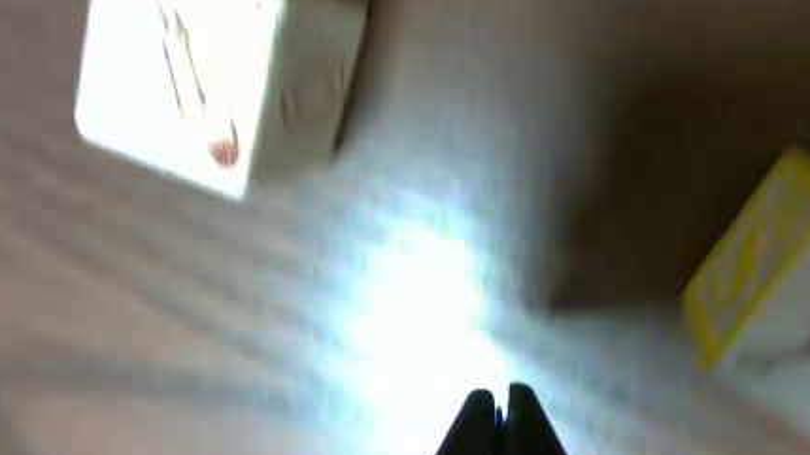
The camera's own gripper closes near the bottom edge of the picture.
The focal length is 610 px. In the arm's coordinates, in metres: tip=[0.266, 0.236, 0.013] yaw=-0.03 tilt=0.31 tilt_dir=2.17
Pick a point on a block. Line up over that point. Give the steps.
Block: pixel (219, 38)
Spot straight below the gripper: (513, 370)
Error right in the picture ≈ -0.037 m
Error up in the picture ≈ 0.060 m
Picture right, in the arm's axes = (cos(yaw), sin(yaw)) = (cos(-0.03), sin(-0.03)) = (1.000, -0.030)
Picture up, in the arm's axes = (-sin(yaw), cos(yaw)) = (0.030, 1.000)
Move = error right × picture right + error up × picture up = -0.037 × (1.000, -0.030) + 0.060 × (0.030, 1.000) = (-0.035, 0.061) m
Goal = tip + move = (0.266, 0.236) + (-0.035, 0.061) = (0.231, 0.297) m
Distance to move = √((-0.035)² + 0.061²) = 0.070 m
Lined up before the move (within 0.02 m)? 0.070 ≥ 0.02, so no
